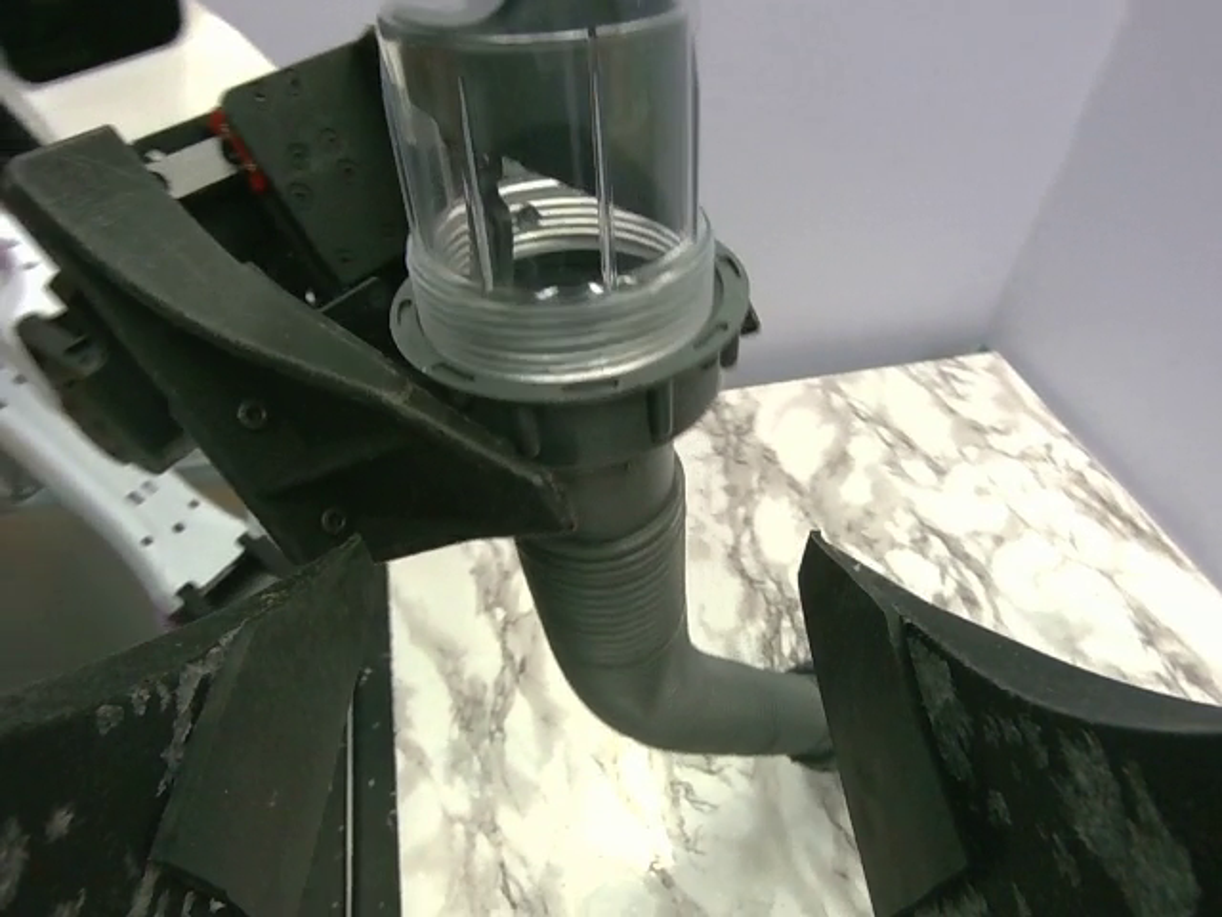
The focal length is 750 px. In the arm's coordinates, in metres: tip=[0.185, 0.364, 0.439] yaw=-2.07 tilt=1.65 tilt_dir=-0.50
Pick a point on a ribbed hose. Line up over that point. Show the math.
Ribbed hose: at (631, 575)
Where the gripper would land: (585, 561)
Gap right in the picture ~ 0.011 m
Gap up in the picture ~ 0.017 m
Picture right, in the arm's axes = (cos(yaw), sin(yaw)) = (cos(-2.07), sin(-2.07)) = (-0.479, -0.878)
Picture up, in the arm's axes = (-sin(yaw), cos(yaw)) = (0.878, -0.479)
Move = gap right * picture right + gap up * picture up = 0.011 * (-0.479, -0.878) + 0.017 * (0.878, -0.479) = (0.010, -0.018) m
Goal = tip + move = (0.185, 0.364) + (0.010, -0.018) = (0.195, 0.346) m
Distance to move = sqrt(0.010**2 + (-0.018)**2) = 0.021 m
Already lined up (within 0.02 m)? 0.021 >= 0.02, so no
